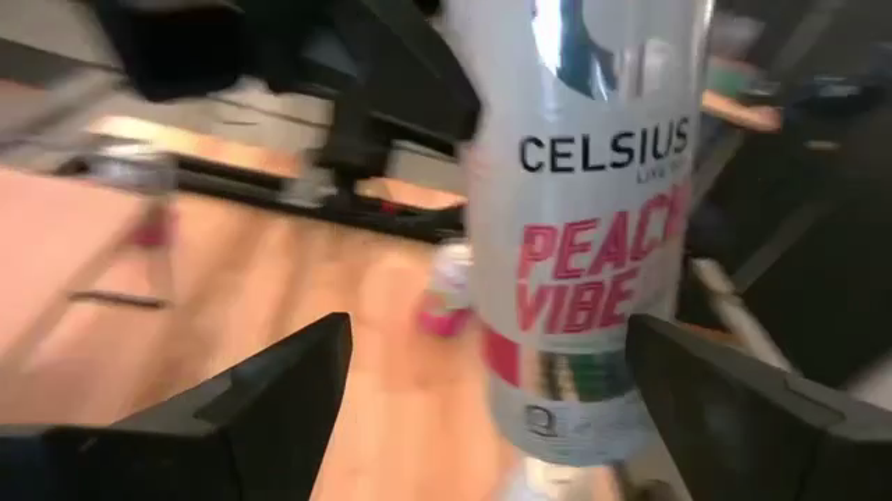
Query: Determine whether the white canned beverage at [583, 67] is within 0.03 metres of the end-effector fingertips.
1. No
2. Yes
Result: 1. No
